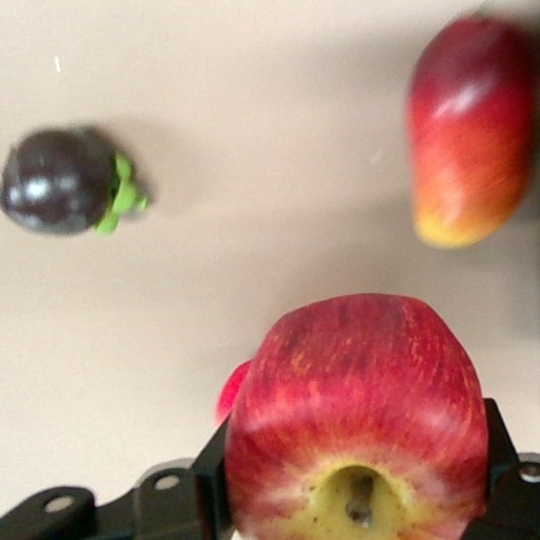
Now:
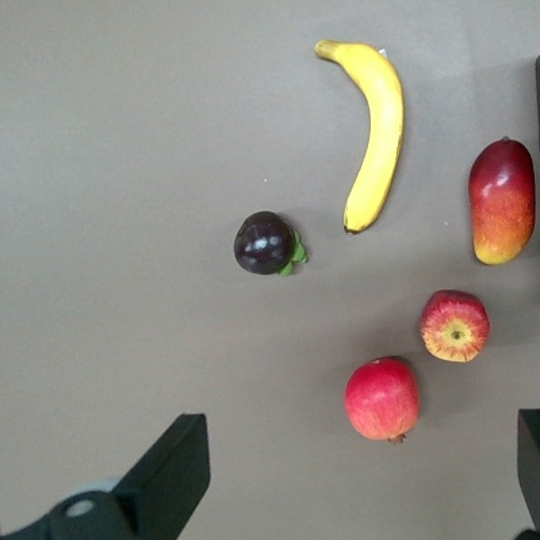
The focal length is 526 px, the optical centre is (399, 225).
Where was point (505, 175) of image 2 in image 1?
[477, 89]
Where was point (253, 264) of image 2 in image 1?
[34, 224]
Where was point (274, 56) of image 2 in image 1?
out of view
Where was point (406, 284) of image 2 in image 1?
[315, 248]
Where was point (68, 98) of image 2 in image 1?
out of view
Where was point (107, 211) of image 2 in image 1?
out of view
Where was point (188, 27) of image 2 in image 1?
out of view
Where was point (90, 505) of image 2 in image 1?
on the gripper
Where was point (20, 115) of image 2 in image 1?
out of view
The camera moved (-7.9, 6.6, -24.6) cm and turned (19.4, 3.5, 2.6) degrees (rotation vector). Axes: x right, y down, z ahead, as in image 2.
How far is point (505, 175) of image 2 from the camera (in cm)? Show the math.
In image 1: (477, 89)
Lens distortion: small
Without the rotation = (477, 89) rotated by (-19.4, -3.5, -2.6) degrees = (440, 268)
Parallax in y = 268 - 175 = 93 px
Pixels from centre = 268 - 225 = 43 px
Depth = (focal length · move down - pixels from centre · move ahead) / parallax = (526 · 6.6 - 43 · (-24.6)) / 93 = (3471.6 - (-1057.8)) / 93 = 4529.4 / 93 = 48.7 cm
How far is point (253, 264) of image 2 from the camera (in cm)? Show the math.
In image 1: (34, 224)
Lens distortion: small
Without the rotation = (34, 224) rotated by (-19.4, -3.5, -2.6) degrees = (-38, 434)
Parallax in x = -38 - 253 = -291 px
Pixels from centre = -38 - 399 = -437 px
Depth = (focal length · move right - pixels from centre · move ahead) / parallax = (526 · (-7.9) - (-437) · (-24.6)) / (-291) = (-4155.4 - 10750.2) / (-291) = -14905.6 / (-291) = 51.2 cm
